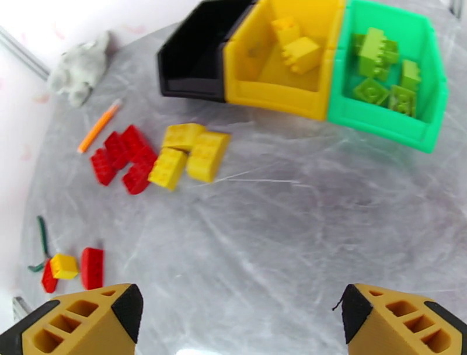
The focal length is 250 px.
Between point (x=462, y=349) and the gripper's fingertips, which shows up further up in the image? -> The gripper's fingertips
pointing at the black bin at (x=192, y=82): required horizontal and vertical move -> 0.063 meters left; 0.059 meters up
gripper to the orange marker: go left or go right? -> Left
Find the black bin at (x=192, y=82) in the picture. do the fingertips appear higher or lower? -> Lower
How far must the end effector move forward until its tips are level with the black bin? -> Approximately 0.269 meters
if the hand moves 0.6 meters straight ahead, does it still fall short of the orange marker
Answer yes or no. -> No
